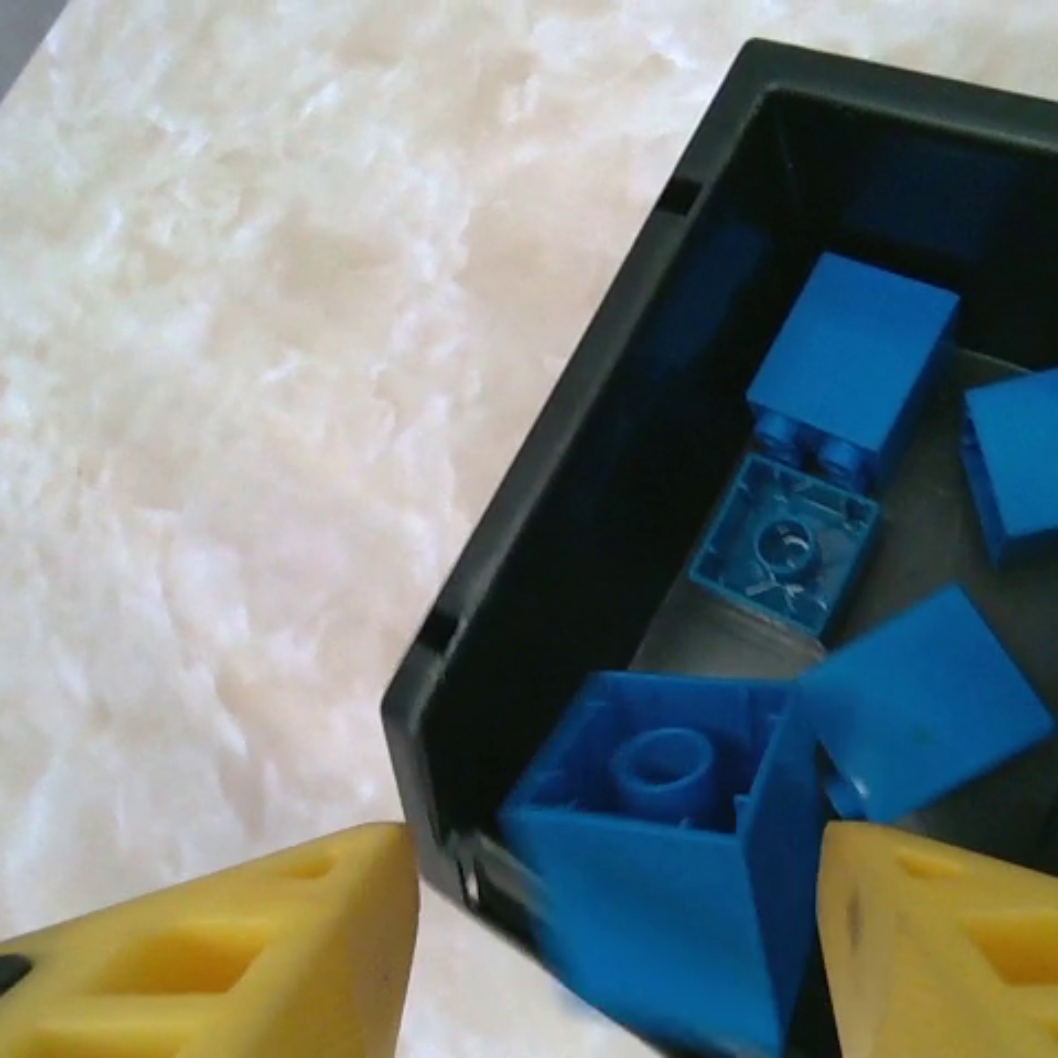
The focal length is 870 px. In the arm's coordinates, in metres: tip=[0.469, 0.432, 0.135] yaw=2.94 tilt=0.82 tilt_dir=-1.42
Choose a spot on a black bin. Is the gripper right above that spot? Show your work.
Black bin: at (569, 508)
Spot straight below the gripper: (708, 850)
Error right in the picture ~ -0.025 m
Error up in the picture ~ 0.059 m
Picture right, in the arm's axes = (cos(yaw), sin(yaw)) = (cos(2.94), sin(2.94)) = (-0.980, 0.200)
Picture up, in the arm's axes = (-sin(yaw), cos(yaw)) = (-0.200, -0.980)
Move = error right * picture right + error up * picture up = -0.025 * (-0.980, 0.200) + 0.059 * (-0.200, -0.980) = (0.013, -0.063) m
Goal = tip + move = (0.469, 0.432) + (0.013, -0.063) = (0.482, 0.369) m
Length of the move = sqrt(0.013**2 + (-0.063)**2) = 0.064 m
Lined up (within 0.02 m)? 0.064 >= 0.02, so no
